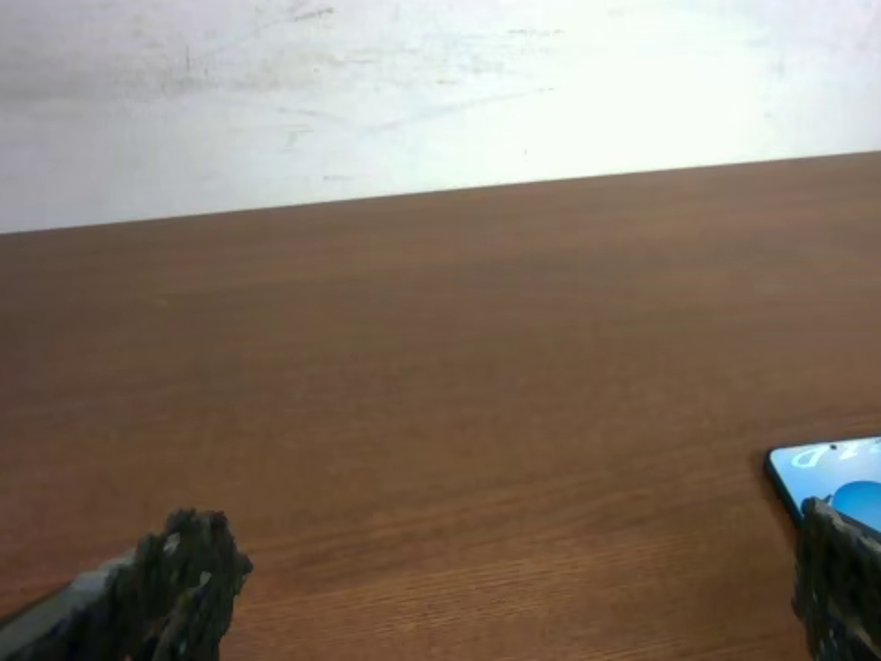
Tell me the sideways offset of the phone relative to the end effector. No need to be exact. Right 17 cm
how far in front of the tool tip is the phone, along the approach
No need to be exact. Around 16 cm
